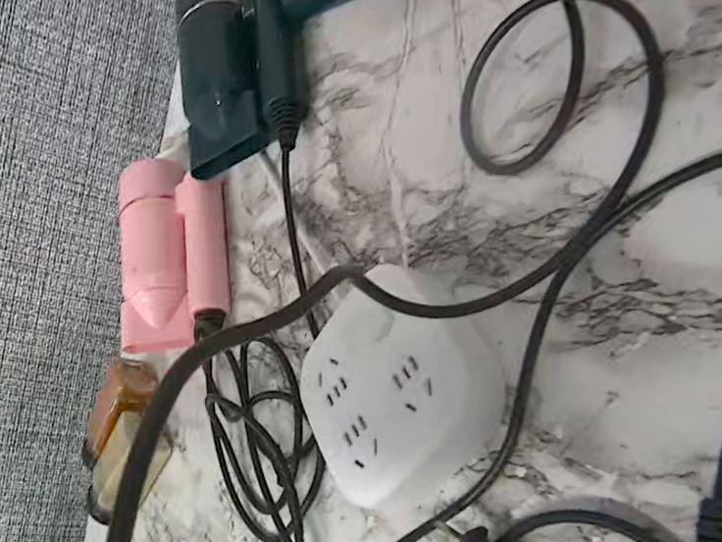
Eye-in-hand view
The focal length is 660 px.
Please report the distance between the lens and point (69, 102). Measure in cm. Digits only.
70.3
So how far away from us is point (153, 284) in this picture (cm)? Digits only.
51.8
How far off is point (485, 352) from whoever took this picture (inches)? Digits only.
13.0
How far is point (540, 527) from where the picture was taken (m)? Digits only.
0.305
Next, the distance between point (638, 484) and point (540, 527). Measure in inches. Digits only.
1.7
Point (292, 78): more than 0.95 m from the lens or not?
Nope.
